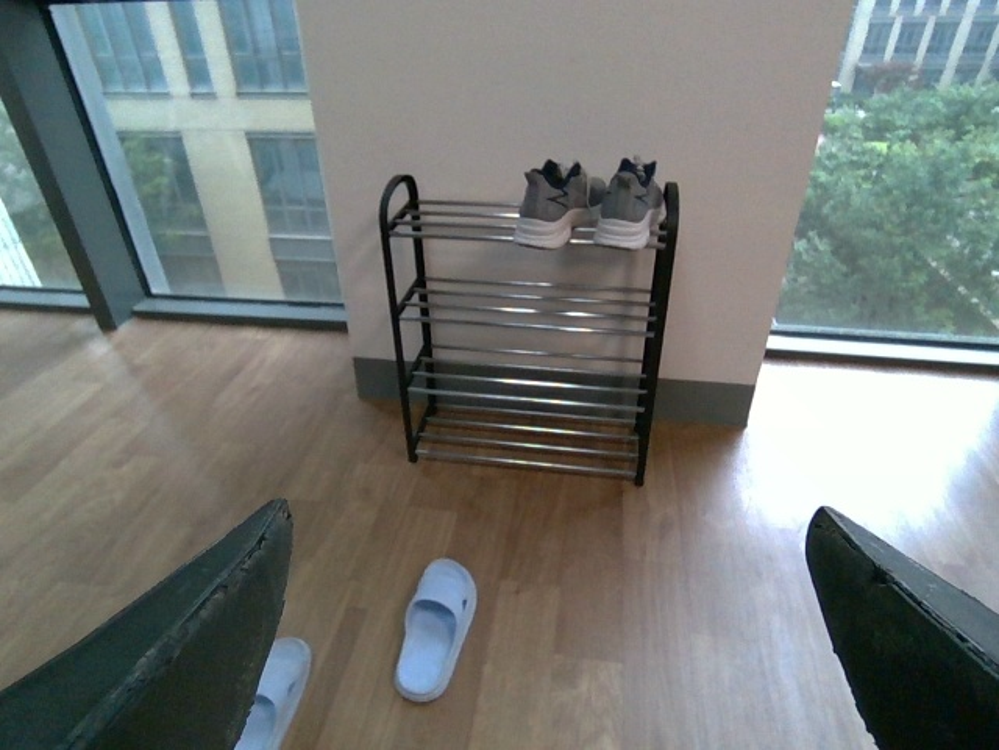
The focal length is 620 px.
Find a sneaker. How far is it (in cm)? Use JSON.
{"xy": [564, 196], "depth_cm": 92.4}
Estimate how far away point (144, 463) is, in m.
1.28
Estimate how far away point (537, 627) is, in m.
0.92
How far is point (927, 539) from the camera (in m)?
1.05
